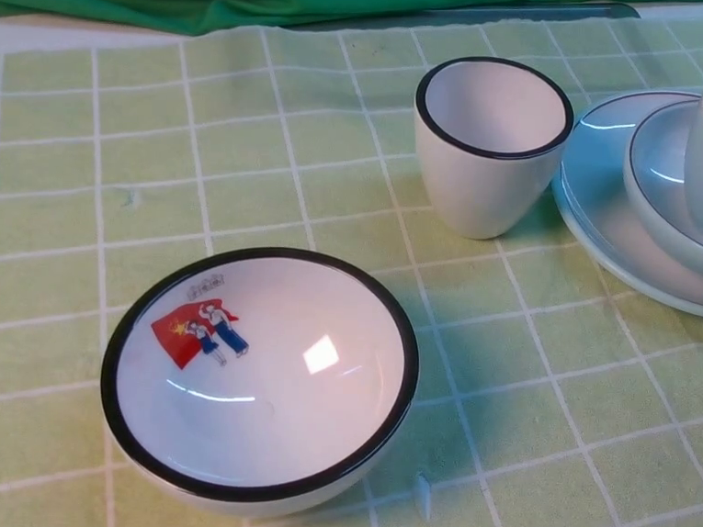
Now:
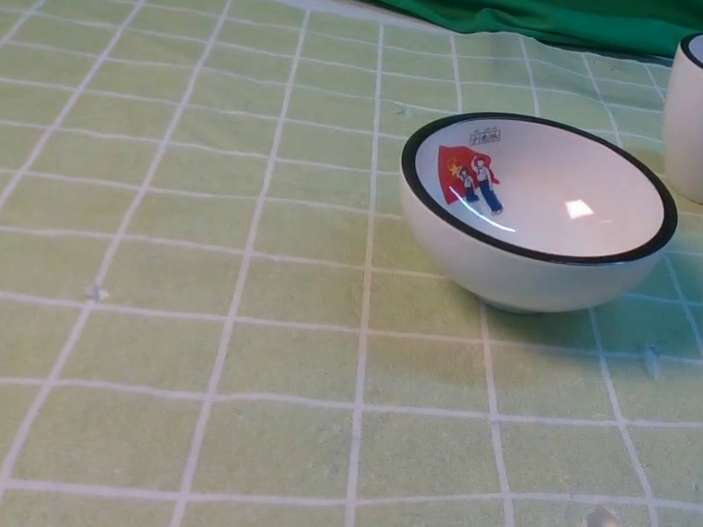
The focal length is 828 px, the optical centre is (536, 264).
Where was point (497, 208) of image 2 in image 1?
[242, 347]
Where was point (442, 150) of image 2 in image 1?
[156, 325]
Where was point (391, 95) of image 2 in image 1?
[115, 175]
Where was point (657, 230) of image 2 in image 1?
[399, 387]
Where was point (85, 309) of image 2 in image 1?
out of view
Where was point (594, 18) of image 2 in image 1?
out of view
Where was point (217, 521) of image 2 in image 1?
out of view
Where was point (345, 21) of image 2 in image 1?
[48, 60]
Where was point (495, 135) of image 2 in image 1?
[218, 281]
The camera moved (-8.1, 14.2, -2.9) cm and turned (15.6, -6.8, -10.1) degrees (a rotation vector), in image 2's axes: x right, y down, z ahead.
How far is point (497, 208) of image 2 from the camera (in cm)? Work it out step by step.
Same point in image 1: (242, 347)
Lens distortion: small
With the camera's turn undone = (242, 347) rotated by (-15.6, 6.8, 10.1) degrees = (305, 531)
Shift in y = 531 - 208 = 323 px
Pixels from centre = 531 - 264 = 267 px
Depth = (focal length · move down - pixels from centre · move ahead) / shift = (828 · 14.2 - 267 · (-2.9)) / 323 = (11757.6 - (-774.3)) / 323 = 12531.9 / 323 = 38.8 cm
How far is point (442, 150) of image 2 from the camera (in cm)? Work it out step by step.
Same point in image 1: (156, 325)
Lens distortion: small
With the camera's turn undone = (156, 325) rotated by (-15.6, 6.8, 10.1) degrees = (230, 491)
Shift in y = 491 - 150 = 341 px
Pixels from centre = 491 - 264 = 227 px
Depth = (focal length · move down - pixels from centre · move ahead) / shift = (828 · 14.2 - 227 · (-2.9)) / 341 = (11757.6 - (-658.3)) / 341 = 12415.9 / 341 = 36.4 cm
